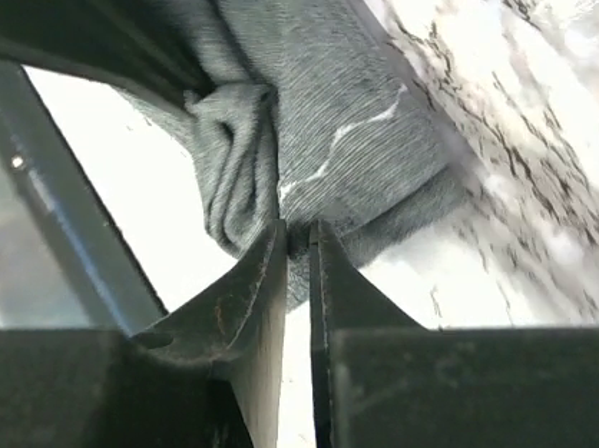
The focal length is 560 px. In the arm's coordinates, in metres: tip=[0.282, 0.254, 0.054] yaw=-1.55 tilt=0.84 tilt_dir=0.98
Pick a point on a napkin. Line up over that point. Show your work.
Napkin: at (290, 86)
Going straight down, the gripper lands at: (303, 232)
Offset right in the image ~ -0.013 m
Offset up in the image ~ 0.035 m
Image right, in the arm's axes = (cos(yaw), sin(yaw)) = (cos(-1.55), sin(-1.55)) = (0.021, -1.000)
Image up, in the arm's axes = (-sin(yaw), cos(yaw)) = (1.000, 0.021)
Move = offset right * image right + offset up * image up = -0.013 * (0.021, -1.000) + 0.035 * (1.000, 0.021) = (0.035, 0.014) m
Target = tip + move = (0.282, 0.254) + (0.035, 0.014) = (0.317, 0.268) m
Distance to move = sqrt(0.035**2 + 0.014**2) = 0.038 m
Lined up to begin with (within 0.02 m)? 0.038 >= 0.02, so no
